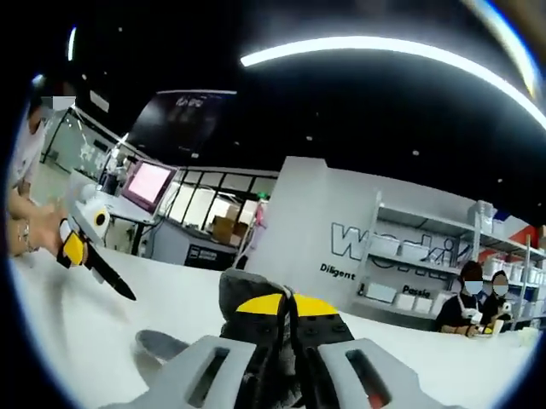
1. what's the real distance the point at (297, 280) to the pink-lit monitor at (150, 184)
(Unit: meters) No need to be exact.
2.3
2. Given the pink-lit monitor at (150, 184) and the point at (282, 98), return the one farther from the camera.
point at (282, 98)
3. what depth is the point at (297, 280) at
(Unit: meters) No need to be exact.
2.5
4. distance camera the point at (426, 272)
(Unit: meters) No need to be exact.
1.8
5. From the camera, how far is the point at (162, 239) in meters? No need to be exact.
2.1
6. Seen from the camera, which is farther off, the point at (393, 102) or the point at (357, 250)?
point at (357, 250)
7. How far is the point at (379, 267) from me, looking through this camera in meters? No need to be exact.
2.2
